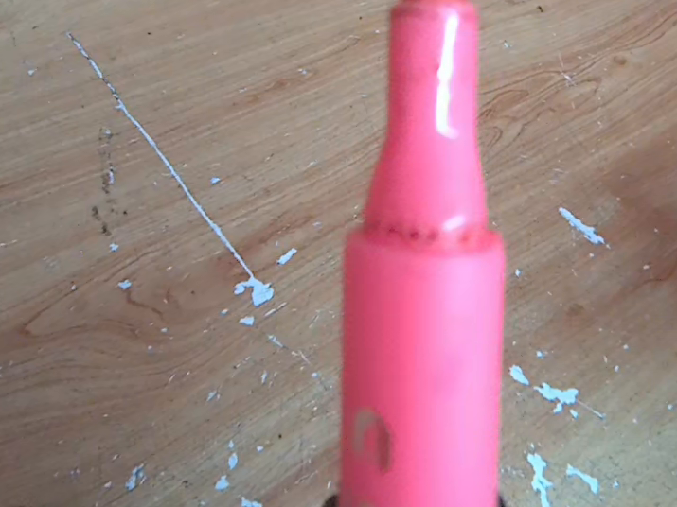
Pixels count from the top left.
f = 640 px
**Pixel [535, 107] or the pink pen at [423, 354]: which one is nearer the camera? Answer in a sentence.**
Of pixel [535, 107] and the pink pen at [423, 354], nearest the camera position is the pink pen at [423, 354].

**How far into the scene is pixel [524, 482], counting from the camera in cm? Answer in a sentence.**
The depth at pixel [524, 482] is 27.8 centimeters.

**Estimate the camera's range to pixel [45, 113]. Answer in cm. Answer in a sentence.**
The estimated depth of pixel [45, 113] from the camera is 32.7 centimeters.

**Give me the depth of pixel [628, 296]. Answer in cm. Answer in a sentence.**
The camera is separated from pixel [628, 296] by 32.2 centimeters.

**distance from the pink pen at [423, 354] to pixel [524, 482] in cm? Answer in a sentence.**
Measured in 3D, the distance from the pink pen at [423, 354] to pixel [524, 482] is 25.0 centimeters.

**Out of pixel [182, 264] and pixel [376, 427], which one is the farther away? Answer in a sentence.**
Measured from the camera, the farther of pixel [182, 264] and pixel [376, 427] is pixel [182, 264].

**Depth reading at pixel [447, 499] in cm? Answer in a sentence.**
The distance between the lens and pixel [447, 499] is 5.6 centimeters.

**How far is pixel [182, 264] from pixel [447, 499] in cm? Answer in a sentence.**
Pixel [447, 499] lies at a distance from pixel [182, 264] of about 25.7 centimeters.

